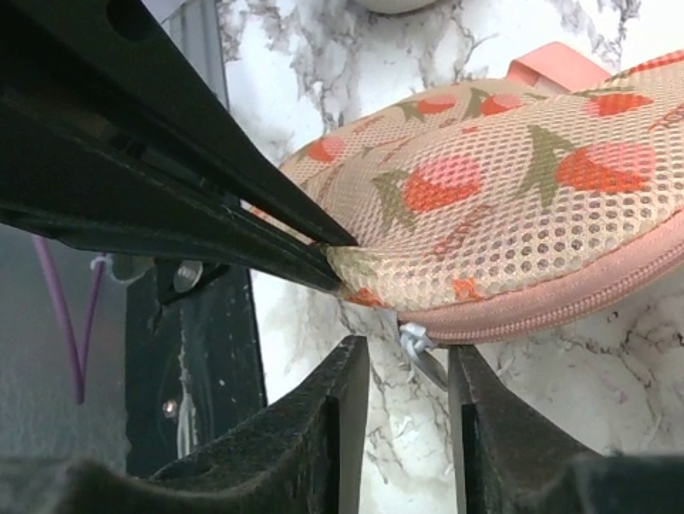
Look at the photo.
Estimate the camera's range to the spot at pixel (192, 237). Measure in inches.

5.5 inches

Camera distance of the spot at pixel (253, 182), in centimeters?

14.5 centimeters

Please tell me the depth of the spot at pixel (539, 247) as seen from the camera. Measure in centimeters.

12.3 centimeters

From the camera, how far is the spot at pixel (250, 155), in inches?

5.6 inches

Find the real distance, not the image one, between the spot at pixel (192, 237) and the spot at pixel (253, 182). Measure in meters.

0.018 meters

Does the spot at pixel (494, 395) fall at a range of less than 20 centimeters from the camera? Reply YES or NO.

YES

